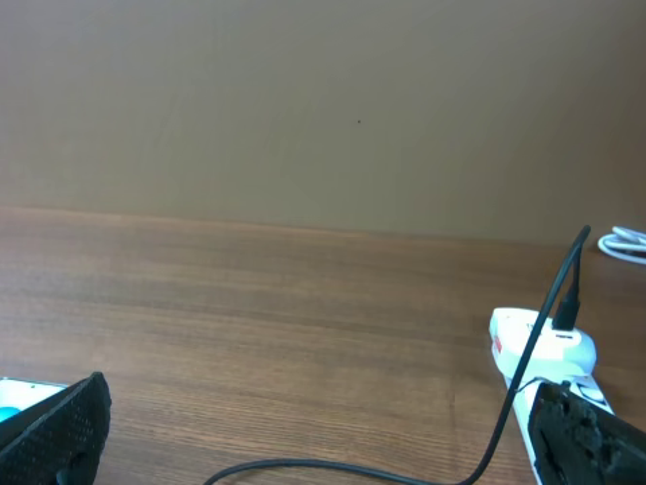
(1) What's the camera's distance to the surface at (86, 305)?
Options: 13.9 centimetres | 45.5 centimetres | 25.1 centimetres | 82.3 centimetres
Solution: 45.5 centimetres
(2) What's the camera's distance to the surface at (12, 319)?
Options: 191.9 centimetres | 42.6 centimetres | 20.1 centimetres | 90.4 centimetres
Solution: 42.6 centimetres
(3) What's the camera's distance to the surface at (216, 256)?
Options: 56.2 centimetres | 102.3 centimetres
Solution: 56.2 centimetres
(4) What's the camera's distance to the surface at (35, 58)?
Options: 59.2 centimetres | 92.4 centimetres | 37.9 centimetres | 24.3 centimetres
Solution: 59.2 centimetres
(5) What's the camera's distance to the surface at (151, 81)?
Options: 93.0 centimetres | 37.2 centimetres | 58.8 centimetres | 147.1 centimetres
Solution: 58.8 centimetres
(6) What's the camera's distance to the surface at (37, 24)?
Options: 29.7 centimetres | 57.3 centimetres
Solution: 57.3 centimetres
